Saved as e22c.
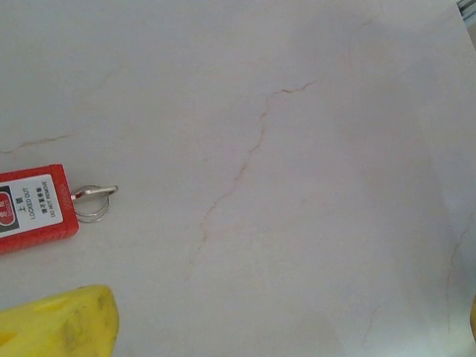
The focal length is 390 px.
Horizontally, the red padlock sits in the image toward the left.
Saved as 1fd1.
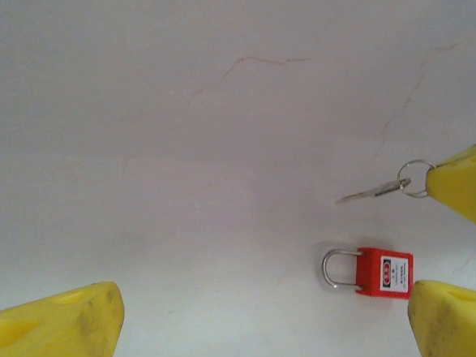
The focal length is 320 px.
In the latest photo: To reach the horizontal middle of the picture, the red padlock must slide left.
